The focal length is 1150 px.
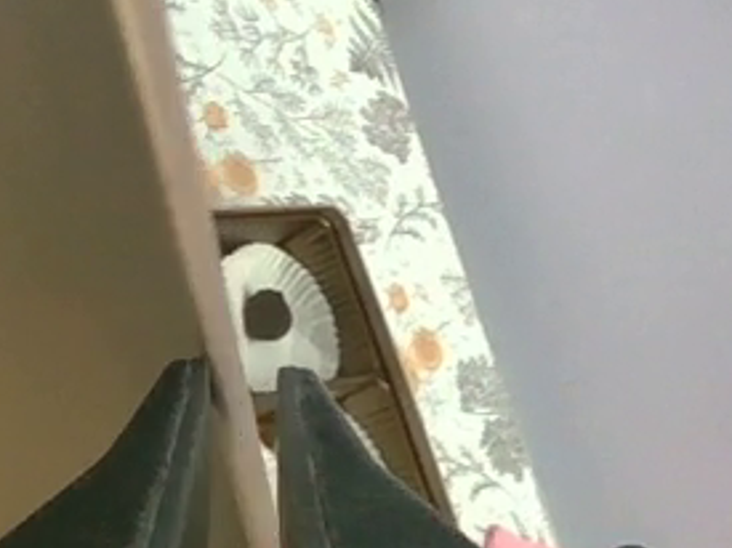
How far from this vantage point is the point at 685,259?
80.6 cm

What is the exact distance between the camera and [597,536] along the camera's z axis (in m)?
0.851

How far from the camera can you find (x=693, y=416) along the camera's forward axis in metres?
0.804

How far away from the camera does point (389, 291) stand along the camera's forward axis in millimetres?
759

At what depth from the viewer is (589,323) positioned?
851 mm

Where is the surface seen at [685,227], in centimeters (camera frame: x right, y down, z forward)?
(21.7, -3.2, 80.6)

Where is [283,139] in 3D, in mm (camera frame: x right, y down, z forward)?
(-55, -87, 734)

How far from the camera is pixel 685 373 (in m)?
0.807

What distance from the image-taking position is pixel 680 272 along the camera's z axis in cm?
80.8

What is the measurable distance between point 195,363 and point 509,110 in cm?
76.2

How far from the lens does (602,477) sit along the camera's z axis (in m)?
0.844

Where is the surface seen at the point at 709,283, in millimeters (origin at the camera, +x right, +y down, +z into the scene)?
(230, 6, 796)

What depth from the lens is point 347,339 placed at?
655 mm

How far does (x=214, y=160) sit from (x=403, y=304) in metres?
0.169

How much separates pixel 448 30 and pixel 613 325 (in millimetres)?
269
